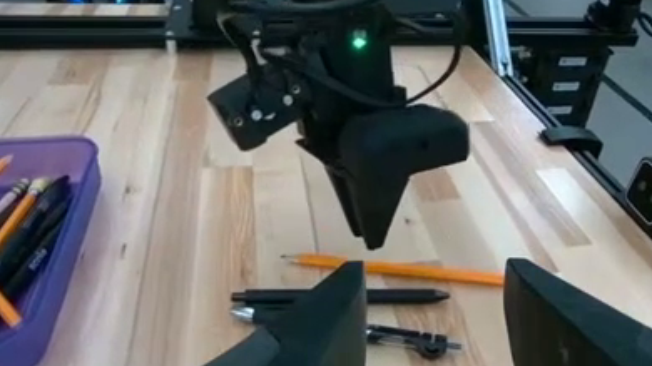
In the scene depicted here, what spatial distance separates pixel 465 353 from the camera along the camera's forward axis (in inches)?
13.02

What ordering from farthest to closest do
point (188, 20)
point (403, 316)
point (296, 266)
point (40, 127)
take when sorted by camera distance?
point (188, 20) → point (40, 127) → point (296, 266) → point (403, 316)

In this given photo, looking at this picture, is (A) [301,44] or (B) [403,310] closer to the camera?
(A) [301,44]

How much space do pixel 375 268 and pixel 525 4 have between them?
10.979 feet

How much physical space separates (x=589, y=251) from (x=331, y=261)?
0.21 metres

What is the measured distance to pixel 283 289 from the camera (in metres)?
0.37

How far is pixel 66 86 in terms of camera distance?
63.1 cm

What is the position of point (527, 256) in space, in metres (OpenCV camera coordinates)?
(0.157, 0.057, 0.406)

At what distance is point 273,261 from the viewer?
1.311 feet

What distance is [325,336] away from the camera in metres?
0.07

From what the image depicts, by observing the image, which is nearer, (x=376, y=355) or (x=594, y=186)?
(x=376, y=355)

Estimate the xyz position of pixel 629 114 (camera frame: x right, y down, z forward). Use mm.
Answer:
(1429, -325, 2402)

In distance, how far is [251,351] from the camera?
0.07 m

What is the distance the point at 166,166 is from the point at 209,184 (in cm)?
5.0

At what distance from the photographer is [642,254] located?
0.41 metres

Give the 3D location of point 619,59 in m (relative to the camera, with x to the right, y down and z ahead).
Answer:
(1.694, -0.718, 2.954)

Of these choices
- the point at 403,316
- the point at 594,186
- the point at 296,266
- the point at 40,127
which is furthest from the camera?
the point at 40,127

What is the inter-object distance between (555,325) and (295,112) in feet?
0.80

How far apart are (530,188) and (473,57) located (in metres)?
0.32

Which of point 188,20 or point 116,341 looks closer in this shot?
point 116,341

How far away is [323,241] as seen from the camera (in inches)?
16.52

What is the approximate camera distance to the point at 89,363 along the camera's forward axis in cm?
32.7

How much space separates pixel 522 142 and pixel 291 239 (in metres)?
0.28
